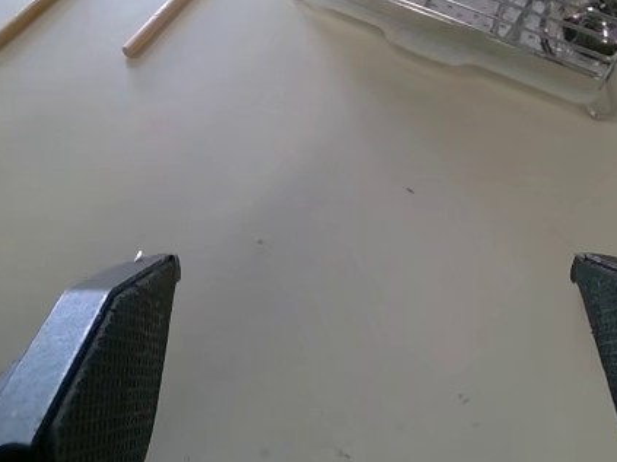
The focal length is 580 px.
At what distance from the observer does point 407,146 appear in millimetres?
304

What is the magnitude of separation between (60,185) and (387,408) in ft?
0.633

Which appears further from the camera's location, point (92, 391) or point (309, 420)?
point (309, 420)

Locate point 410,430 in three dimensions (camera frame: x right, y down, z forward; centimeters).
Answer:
(3.9, 7.6, 21.8)

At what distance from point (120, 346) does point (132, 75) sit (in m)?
0.298

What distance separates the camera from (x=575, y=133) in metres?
0.311

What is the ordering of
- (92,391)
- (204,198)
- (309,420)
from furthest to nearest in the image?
(204,198)
(309,420)
(92,391)

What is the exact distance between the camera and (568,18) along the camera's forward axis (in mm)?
333

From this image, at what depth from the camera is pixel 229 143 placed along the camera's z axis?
0.306 m

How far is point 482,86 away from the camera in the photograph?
33.3cm

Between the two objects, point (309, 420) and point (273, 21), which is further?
point (273, 21)

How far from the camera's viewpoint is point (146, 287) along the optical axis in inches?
3.29

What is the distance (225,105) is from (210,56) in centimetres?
4.7

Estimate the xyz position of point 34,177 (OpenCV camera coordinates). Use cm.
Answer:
(-14.2, -2.8, 29.1)

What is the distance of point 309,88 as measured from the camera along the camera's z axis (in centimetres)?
33.2

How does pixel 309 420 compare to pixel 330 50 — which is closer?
pixel 309 420

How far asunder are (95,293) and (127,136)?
0.826 ft

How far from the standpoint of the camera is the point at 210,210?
27.9cm

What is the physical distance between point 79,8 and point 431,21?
9.08 inches

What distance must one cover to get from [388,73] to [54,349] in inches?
11.98

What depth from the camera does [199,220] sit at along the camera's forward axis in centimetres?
27.5

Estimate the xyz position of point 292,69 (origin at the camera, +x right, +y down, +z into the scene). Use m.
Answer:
(-0.010, -0.097, 0.342)

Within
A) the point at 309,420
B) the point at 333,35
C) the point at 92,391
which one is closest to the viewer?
the point at 92,391
